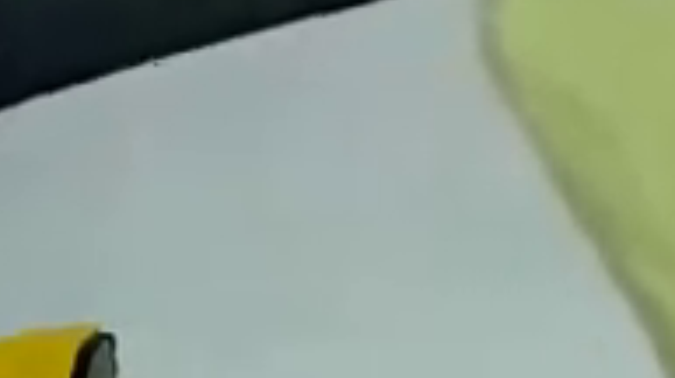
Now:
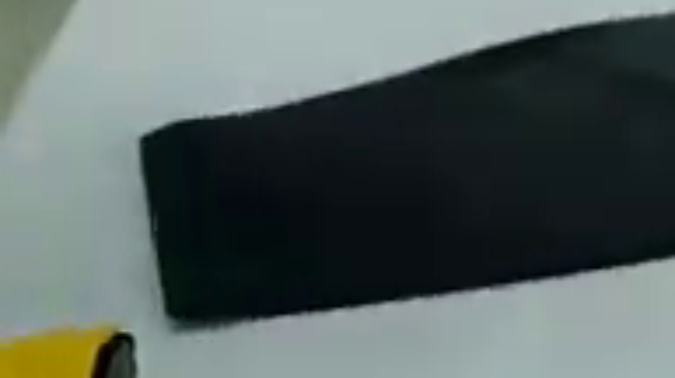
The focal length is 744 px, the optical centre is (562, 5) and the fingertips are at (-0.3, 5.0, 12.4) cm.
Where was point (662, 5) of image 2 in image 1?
out of view
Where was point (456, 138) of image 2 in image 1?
[29, 0]
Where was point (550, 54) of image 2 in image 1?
out of view
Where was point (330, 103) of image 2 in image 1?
out of view
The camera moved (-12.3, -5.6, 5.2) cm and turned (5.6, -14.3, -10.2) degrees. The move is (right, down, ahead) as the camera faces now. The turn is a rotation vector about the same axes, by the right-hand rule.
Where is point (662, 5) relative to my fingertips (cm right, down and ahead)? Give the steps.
Same point in image 1: out of view, so can't triangulate
Depth by eye ≈ 35.1 cm
Right of the camera = (x − centre x) × depth / focal length = (662 − 562) × 35.1 / 744 = 4.7 cm
Down from the camera = (y − centre y) × depth / focal length = (5 − 5) × 35.1 / 744 = 0.0 cm
From the fingertips = (right, down, depth) − fingertips = (4.7, 0.0, 35.1) − (-0.3, 5.0, 12.4) = (5.0, -5.0, 22.7) cm
Is that point where the fingertips would close? no
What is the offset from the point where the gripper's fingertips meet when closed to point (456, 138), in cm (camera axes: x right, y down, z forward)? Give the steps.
Same point in image 1: (29, 0)
Lens distortion: too large to triangulate
Depth by eye ≈ 26.4 cm
Right of the camera = (x − centre x) × depth / focal length = (456 − 562) × 26.4 / 744 = -3.8 cm
Down from the camera = (y − centre y) × depth / focal length = (138 − 5) × 26.4 / 744 = 4.7 cm
From the fingertips = (right, down, depth) − fingertips = (-3.8, 4.7, 26.4) − (-0.3, 5.0, 12.4) = (-3.5, -0.3, 14.0) cm
Is that point where the fingertips would close? no
